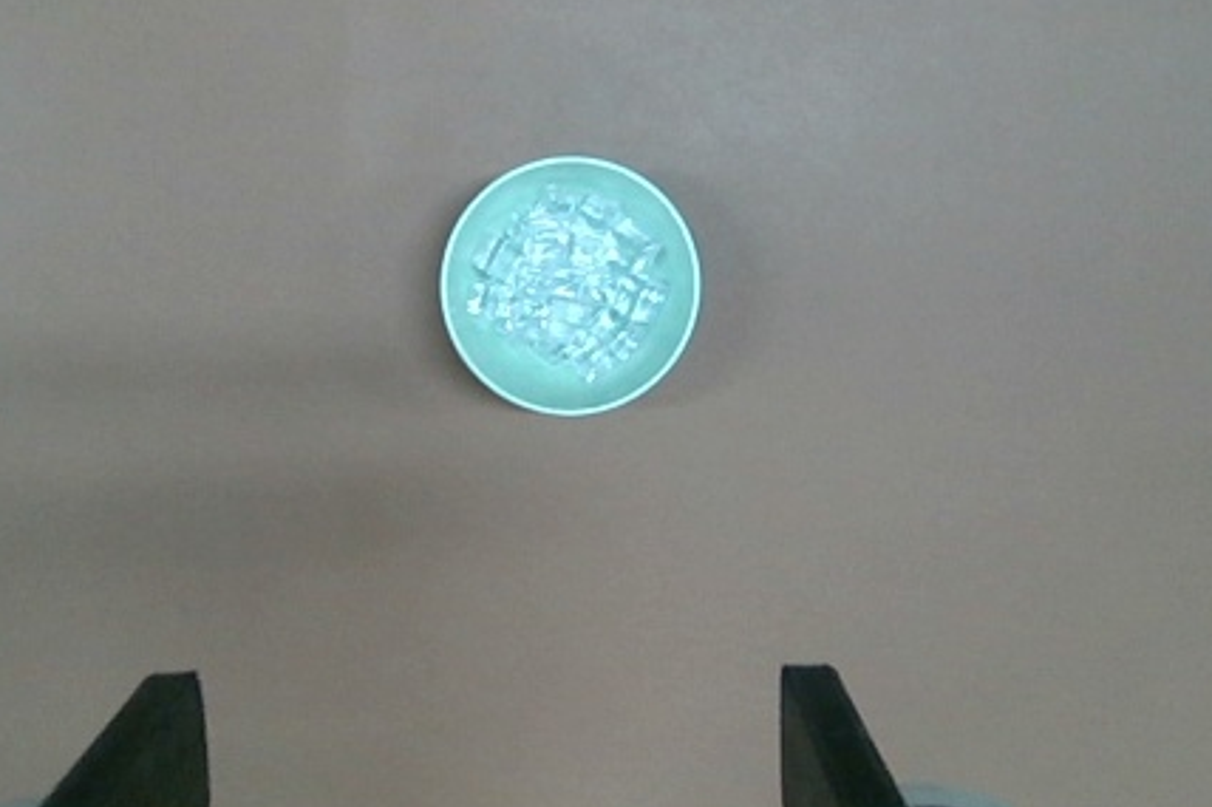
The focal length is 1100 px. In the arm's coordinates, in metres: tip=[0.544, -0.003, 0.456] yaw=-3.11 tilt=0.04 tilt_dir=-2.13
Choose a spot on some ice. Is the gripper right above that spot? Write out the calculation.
Ice: at (567, 287)
Where the gripper would land: (518, 344)
Gap right in the picture ≈ 0.027 m
Gap up in the picture ≈ 0.030 m
Picture right, in the arm's axes = (cos(yaw), sin(yaw)) = (cos(-3.11), sin(-3.11)) = (-1.000, -0.032)
Picture up, in the arm's axes = (-sin(yaw), cos(yaw)) = (0.032, -1.000)
Move = gap right × picture right + gap up × picture up = 0.027 × (-1.000, -0.032) + 0.030 × (0.032, -1.000) = (-0.026, -0.031) m
Goal = tip + move = (0.544, -0.003) + (-0.026, -0.031) = (0.518, -0.034) m
Distance to move = √((-0.026)² + (-0.031)²) = 0.040 m
Lined up (within 0.02 m)? 0.040 ≥ 0.02, so no
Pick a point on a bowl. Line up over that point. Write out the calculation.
Bowl: at (547, 386)
Where the gripper would land: (518, 344)
Gap right in the picture ≈ 0.016 m
Gap up in the picture ≈ -0.024 m
Picture right, in the arm's axes = (cos(yaw), sin(yaw)) = (cos(-3.11), sin(-3.11)) = (-1.000, -0.032)
Picture up, in the arm's axes = (-sin(yaw), cos(yaw)) = (0.032, -1.000)
Move = gap right × picture right + gap up × picture up = 0.016 × (-1.000, -0.032) + (-0.024) × (0.032, -1.000) = (-0.017, 0.023) m
Goal = tip + move = (0.544, -0.003) + (-0.017, 0.023) = (0.527, 0.020) m
Distance to move = √((-0.017)² + 0.023²) = 0.029 m
Lined up before the move (within 0.02 m)? 0.029 ≥ 0.02, so no
